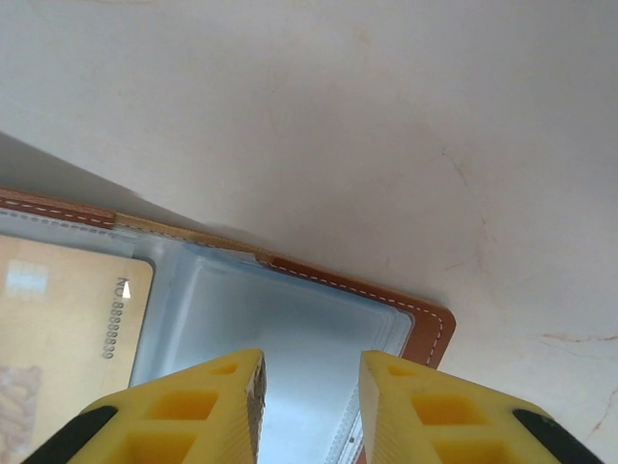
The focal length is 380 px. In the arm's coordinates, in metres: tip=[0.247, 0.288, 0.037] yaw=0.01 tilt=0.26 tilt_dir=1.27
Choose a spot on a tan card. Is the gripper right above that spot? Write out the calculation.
Tan card: at (71, 304)
Spot straight below the gripper: (306, 328)
Gap right in the picture ≈ -0.066 m
Gap up in the picture ≈ 0.011 m
Picture right, in the arm's axes = (cos(yaw), sin(yaw)) = (cos(0.01), sin(0.01)) = (1.000, 0.010)
Picture up, in the arm's axes = (-sin(yaw), cos(yaw)) = (-0.010, 1.000)
Move = gap right * picture right + gap up * picture up = -0.066 * (1.000, 0.010) + 0.011 * (-0.010, 1.000) = (-0.066, 0.010) m
Goal = tip + move = (0.247, 0.288) + (-0.066, 0.010) = (0.181, 0.298) m
Length of the move = sqrt((-0.066)^2 + 0.010^2) = 0.067 m
Lined up (within 0.02 m)? 0.067 >= 0.02, so no
